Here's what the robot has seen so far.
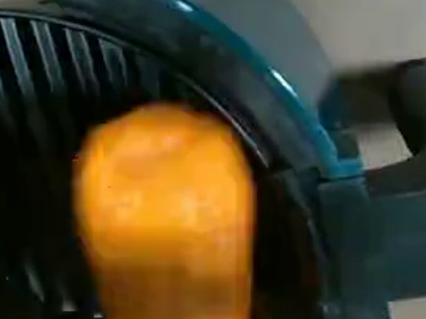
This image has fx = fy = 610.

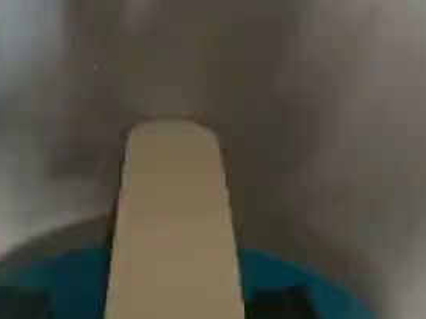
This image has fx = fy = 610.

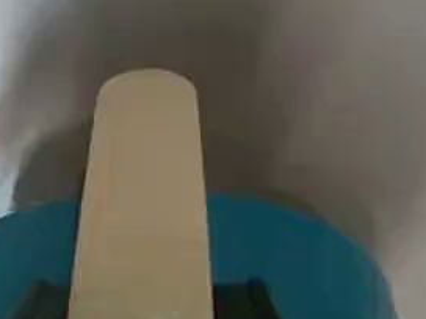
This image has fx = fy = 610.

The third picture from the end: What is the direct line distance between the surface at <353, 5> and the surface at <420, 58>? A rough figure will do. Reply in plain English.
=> Straight-line distance, the surface at <353, 5> to the surface at <420, 58>: 4 cm.
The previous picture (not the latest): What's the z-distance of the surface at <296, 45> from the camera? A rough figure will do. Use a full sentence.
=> The surface at <296, 45> lies at roughly 20 cm from the camera.
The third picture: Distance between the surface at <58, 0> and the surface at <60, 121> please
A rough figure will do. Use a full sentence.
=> The surface at <58, 0> and the surface at <60, 121> are 6 cm apart.
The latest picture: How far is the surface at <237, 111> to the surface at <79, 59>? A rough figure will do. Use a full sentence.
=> The distance separating the surface at <237, 111> and the surface at <79, 59> is roughly 7 cm.
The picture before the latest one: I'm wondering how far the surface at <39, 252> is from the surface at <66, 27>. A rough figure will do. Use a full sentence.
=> The straight-line distance between the surface at <66, 27> and the surface at <39, 252> is 10 cm.
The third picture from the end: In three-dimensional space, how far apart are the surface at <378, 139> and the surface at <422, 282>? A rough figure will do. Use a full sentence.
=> The actual distance between the surface at <378, 139> and the surface at <422, 282> is close to 12 cm.
